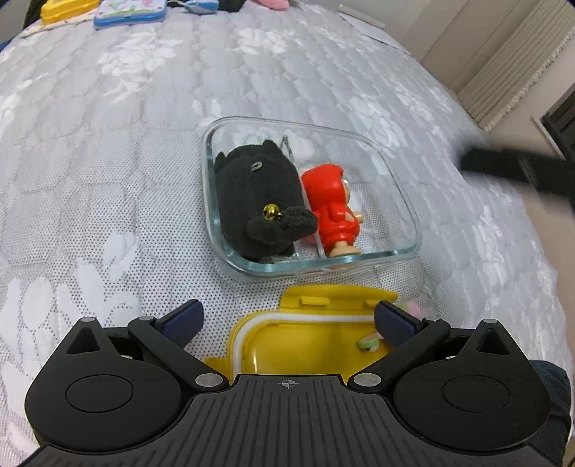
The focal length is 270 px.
The yellow lid @ (306, 345) is at a depth of 0.199 m.
Measured from the camera, the black plush toy @ (255, 201) is 0.170 m away.
Of pixel (513, 219) and the red hooded figurine @ (334, 212), the more remote from the camera is pixel (513, 219).
Pixel (312, 54) is at a depth of 0.470 m.
